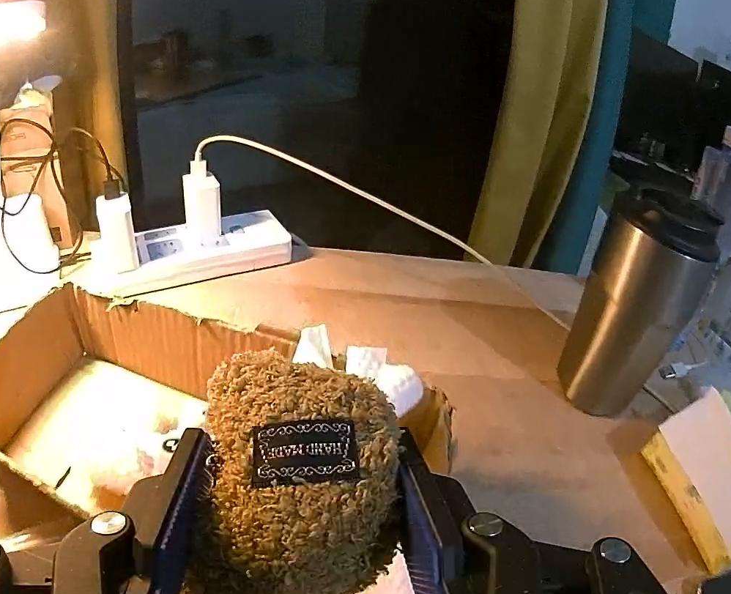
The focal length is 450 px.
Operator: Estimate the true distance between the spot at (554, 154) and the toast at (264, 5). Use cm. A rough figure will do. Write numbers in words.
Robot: Can't see any toast
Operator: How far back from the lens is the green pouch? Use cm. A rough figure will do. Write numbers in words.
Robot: Not in frame
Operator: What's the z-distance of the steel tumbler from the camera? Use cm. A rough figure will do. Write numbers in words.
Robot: Twenty-six centimetres
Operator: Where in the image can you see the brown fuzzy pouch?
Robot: (295, 471)
